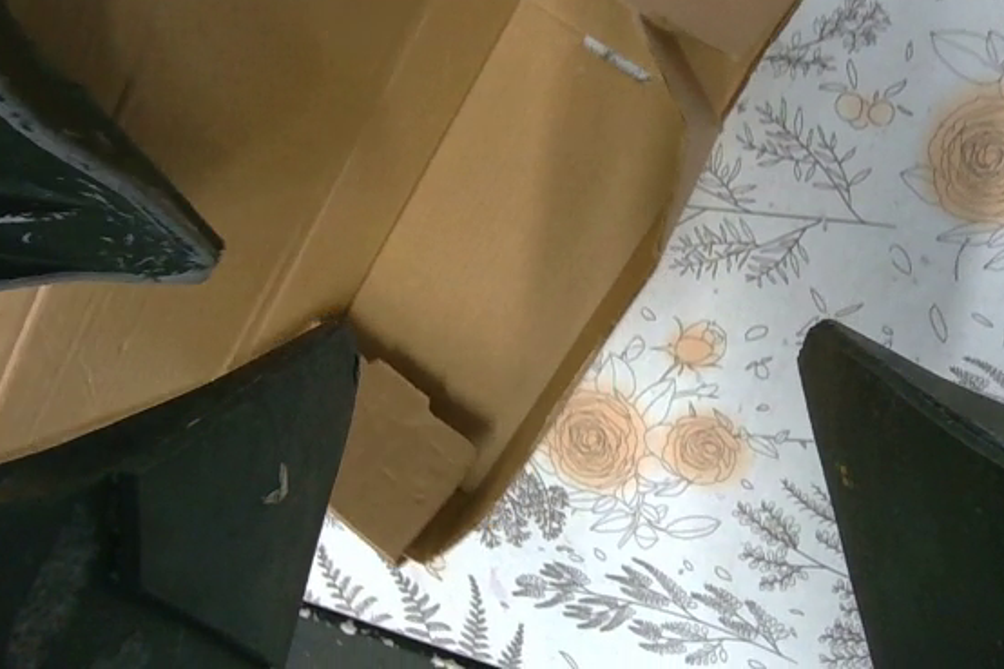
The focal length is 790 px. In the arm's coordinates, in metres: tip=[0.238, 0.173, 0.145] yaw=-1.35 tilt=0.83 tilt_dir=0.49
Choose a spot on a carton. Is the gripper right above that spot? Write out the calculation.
Carton: at (495, 162)
Going straight down, the gripper lands at: (696, 261)
Offset right in the image ≈ -0.077 m
Offset up in the image ≈ 0.037 m
Image right, in the arm's axes = (cos(yaw), sin(yaw)) = (cos(-1.35), sin(-1.35)) = (0.219, -0.976)
Image up, in the arm's axes = (-sin(yaw), cos(yaw)) = (0.976, 0.219)
Move = offset right * image right + offset up * image up = -0.077 * (0.219, -0.976) + 0.037 * (0.976, 0.219) = (0.019, 0.083) m
New position = tip + move = (0.238, 0.173) + (0.019, 0.083) = (0.257, 0.256) m
Distance to move = sqrt(0.019^2 + 0.083^2) = 0.085 m
Lined up (within 0.02 m)? 0.085 >= 0.02, so no
